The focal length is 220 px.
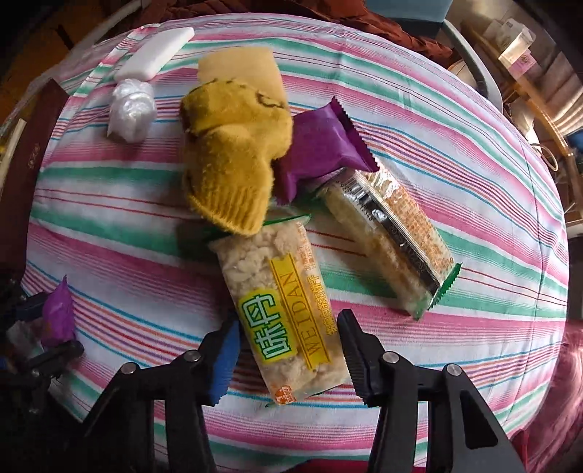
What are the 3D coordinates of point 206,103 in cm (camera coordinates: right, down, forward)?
(-3.8, -6.8, 7.9)

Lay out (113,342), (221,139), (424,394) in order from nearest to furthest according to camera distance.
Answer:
(424,394) → (221,139) → (113,342)

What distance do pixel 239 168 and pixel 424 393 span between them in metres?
0.117

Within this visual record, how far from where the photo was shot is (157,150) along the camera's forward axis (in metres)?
0.135

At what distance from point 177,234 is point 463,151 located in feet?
0.870

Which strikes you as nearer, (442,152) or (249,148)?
(249,148)

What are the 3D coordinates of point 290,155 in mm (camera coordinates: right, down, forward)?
(0, -56, 117)

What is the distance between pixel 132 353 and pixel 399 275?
181 mm

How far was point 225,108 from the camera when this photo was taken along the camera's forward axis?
0.264 ft

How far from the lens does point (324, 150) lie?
0.114 m

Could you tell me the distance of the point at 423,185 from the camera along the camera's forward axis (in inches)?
5.85

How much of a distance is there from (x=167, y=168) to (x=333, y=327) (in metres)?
0.150

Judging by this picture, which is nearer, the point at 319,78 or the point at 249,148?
the point at 249,148

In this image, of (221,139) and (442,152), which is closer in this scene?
(221,139)

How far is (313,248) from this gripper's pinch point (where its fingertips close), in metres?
0.043

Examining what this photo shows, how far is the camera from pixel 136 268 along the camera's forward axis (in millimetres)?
123

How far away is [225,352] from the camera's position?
0.277ft

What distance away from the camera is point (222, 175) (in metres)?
0.091

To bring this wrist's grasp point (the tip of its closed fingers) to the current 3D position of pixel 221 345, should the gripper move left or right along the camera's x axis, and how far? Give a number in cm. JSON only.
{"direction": "left", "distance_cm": 2.9}

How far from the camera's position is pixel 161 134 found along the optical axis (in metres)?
0.137

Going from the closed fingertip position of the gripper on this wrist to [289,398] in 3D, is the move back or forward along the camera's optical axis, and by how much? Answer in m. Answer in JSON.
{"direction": "back", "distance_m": 0.026}

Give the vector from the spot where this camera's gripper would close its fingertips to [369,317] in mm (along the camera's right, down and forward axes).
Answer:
(49, 3, 2)

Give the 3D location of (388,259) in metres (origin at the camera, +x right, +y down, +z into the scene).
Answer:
(0.056, 0.002, 0.121)

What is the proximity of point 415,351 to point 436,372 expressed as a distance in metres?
0.073

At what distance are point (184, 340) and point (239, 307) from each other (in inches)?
1.91

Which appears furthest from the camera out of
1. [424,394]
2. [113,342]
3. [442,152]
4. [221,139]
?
[442,152]

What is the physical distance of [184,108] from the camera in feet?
0.271
